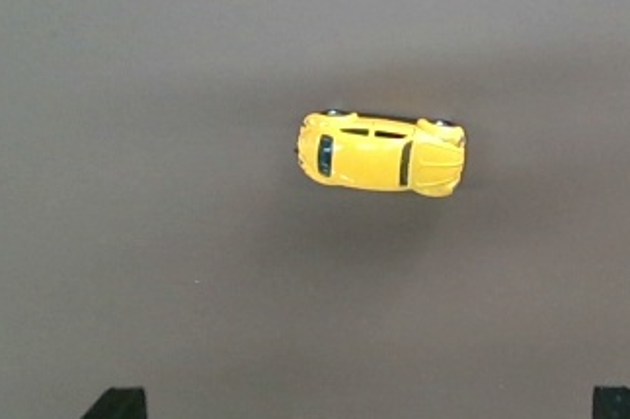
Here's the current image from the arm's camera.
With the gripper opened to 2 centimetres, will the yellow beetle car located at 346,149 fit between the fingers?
No.
